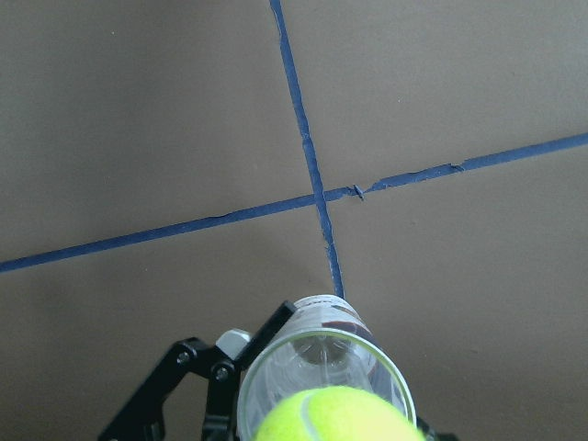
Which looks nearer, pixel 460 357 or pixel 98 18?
pixel 460 357

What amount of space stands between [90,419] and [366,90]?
0.407 m

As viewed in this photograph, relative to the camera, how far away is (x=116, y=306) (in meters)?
0.408

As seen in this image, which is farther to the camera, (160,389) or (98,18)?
(98,18)

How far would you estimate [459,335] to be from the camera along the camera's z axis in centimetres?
38.0

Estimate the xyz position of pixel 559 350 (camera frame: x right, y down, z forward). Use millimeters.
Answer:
(232, 115, 372)

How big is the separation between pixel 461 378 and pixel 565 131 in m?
0.242

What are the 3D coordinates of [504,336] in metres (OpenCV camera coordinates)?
(0.186, 0.104, 0.377)

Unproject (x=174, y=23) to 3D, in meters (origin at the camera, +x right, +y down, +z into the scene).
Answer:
(-0.122, -0.197, 0.426)

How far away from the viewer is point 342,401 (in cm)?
13.6

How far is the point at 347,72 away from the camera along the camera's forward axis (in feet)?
1.337

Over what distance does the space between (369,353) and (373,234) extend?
21.0cm

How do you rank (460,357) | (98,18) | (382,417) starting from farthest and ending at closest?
1. (98,18)
2. (460,357)
3. (382,417)

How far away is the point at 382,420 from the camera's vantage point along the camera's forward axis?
133 millimetres

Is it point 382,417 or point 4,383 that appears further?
point 4,383

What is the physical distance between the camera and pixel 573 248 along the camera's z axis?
0.378 meters

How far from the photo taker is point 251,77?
415 millimetres

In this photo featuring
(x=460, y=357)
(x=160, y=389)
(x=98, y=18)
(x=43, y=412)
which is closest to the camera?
(x=160, y=389)

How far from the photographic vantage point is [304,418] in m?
0.135

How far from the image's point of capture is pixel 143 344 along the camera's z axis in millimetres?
403

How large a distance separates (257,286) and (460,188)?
8.20 inches

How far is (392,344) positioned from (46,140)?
0.392 metres

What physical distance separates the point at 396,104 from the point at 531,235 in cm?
17.1
